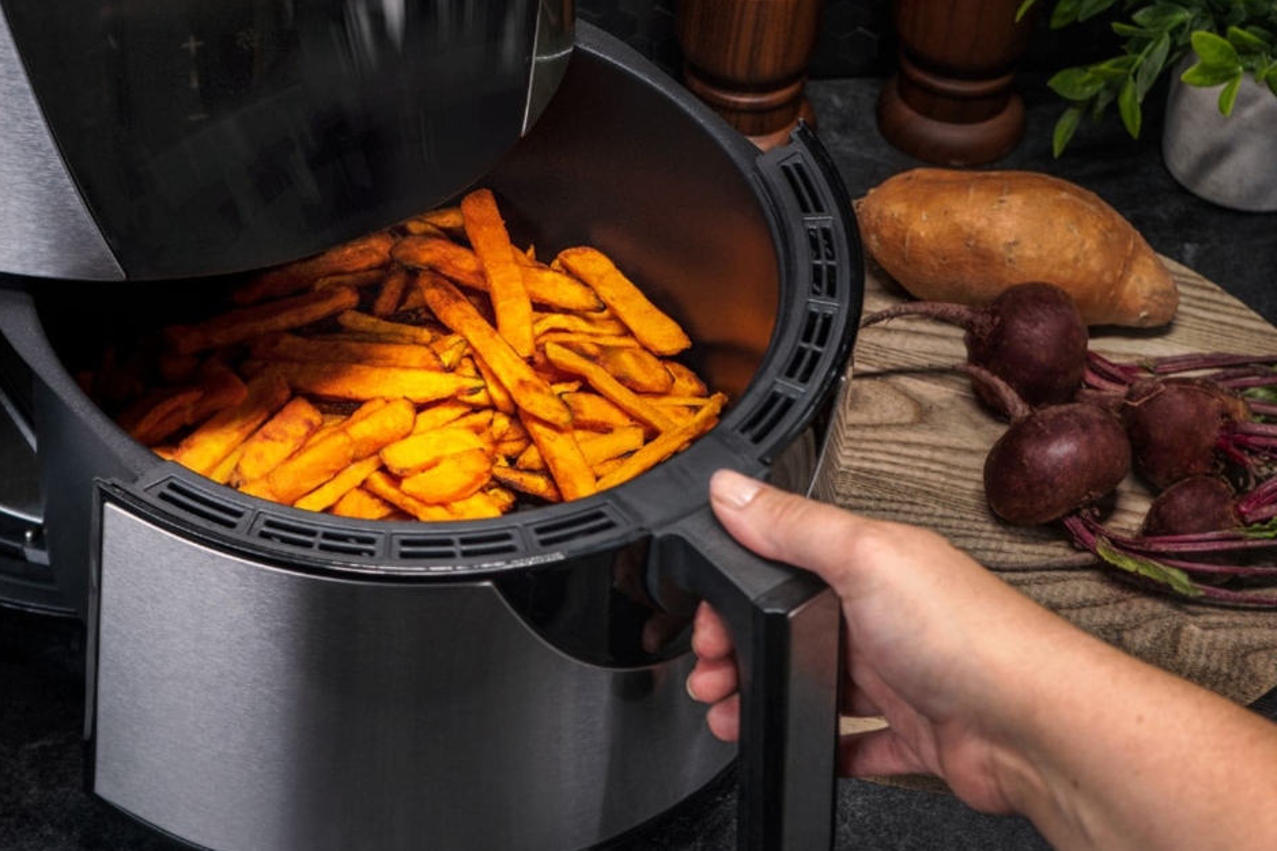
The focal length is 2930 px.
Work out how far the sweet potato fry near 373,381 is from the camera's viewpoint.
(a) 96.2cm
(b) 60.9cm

(a) 96.2cm

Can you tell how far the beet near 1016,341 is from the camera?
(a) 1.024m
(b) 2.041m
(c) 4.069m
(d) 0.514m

(a) 1.024m

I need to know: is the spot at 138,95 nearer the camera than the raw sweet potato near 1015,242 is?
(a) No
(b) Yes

(b) Yes

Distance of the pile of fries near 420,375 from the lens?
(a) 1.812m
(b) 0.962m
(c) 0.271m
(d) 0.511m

(b) 0.962m

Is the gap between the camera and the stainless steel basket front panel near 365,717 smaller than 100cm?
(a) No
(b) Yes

(b) Yes

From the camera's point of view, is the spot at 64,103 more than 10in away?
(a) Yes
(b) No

(a) Yes

